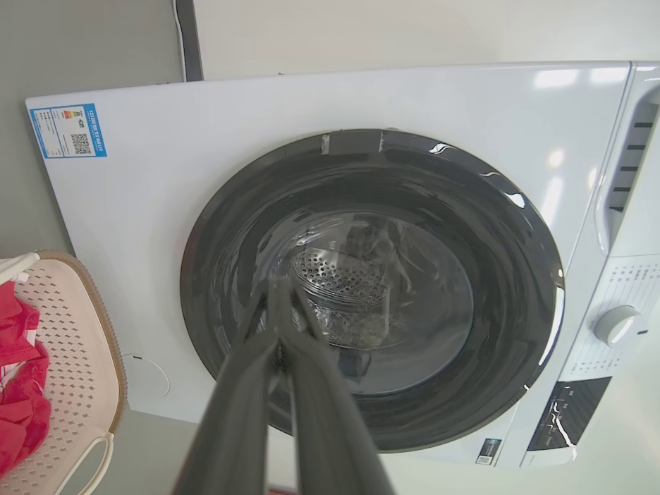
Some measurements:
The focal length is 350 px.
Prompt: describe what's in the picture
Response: A wrist camera view, turned sideways, of a white front-loading washing machine with a dark round door, a gripper in front of it and a basket of red clothes to the side.

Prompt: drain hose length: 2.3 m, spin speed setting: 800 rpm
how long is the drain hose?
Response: 2.3 m

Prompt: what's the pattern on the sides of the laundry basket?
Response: rows of small holes

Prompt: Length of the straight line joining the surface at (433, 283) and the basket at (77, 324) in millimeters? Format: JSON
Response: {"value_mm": 472}

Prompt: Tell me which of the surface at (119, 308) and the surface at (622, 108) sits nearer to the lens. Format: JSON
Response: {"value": "surface at (622, 108)"}

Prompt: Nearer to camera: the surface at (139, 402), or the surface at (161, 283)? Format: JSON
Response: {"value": "surface at (161, 283)"}

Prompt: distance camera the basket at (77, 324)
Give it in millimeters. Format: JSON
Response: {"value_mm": 422}

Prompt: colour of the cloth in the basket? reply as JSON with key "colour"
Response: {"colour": "red"}

